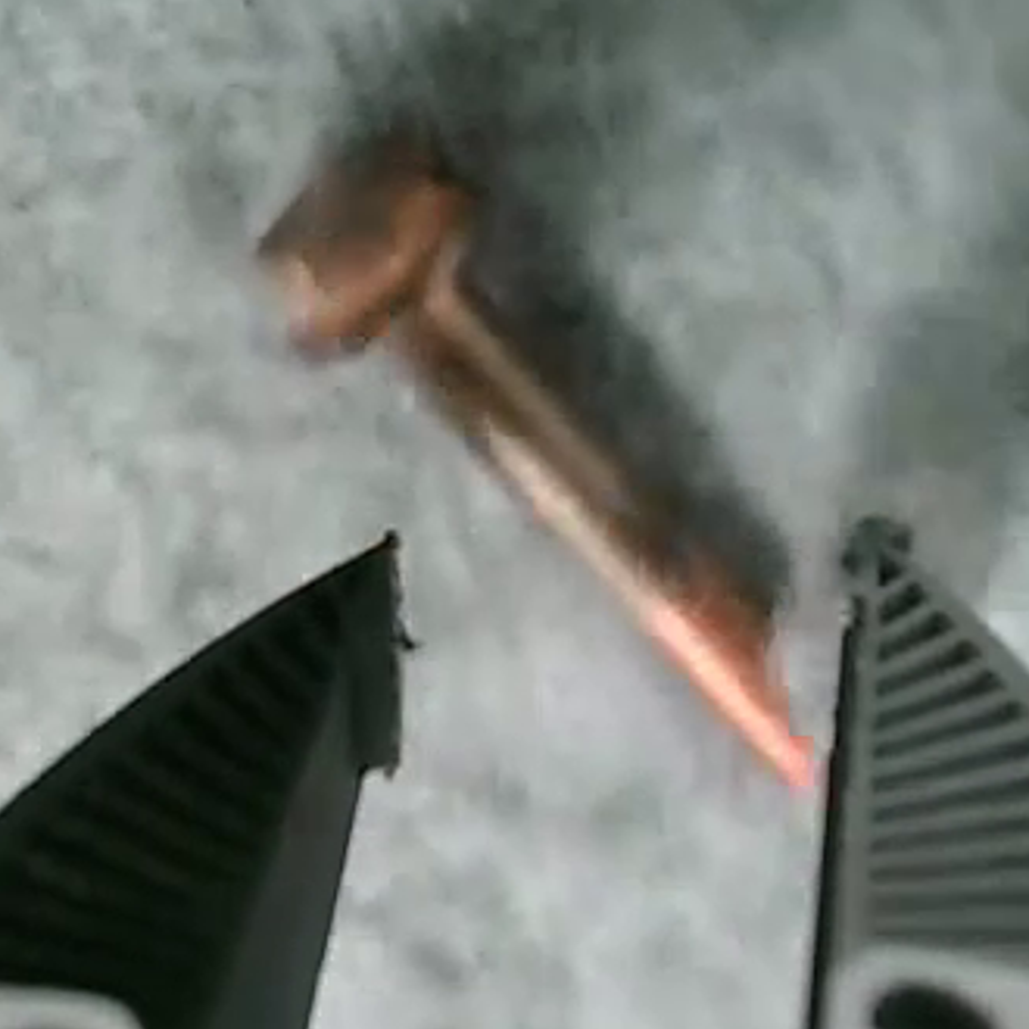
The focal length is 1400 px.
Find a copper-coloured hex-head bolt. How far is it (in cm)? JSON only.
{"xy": [366, 254], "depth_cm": 12.4}
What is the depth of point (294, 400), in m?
0.132
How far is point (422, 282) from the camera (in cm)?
12.5
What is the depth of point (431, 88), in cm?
11.8
